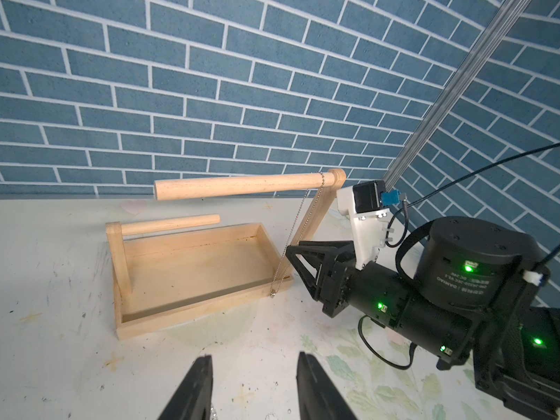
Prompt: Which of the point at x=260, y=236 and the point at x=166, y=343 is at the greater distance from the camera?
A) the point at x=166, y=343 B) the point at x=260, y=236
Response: B) the point at x=260, y=236

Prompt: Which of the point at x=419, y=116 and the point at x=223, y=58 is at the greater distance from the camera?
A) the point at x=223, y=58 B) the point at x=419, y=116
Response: B) the point at x=419, y=116

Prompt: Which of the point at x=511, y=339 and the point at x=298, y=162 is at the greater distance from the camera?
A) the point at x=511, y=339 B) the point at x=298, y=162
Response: B) the point at x=298, y=162

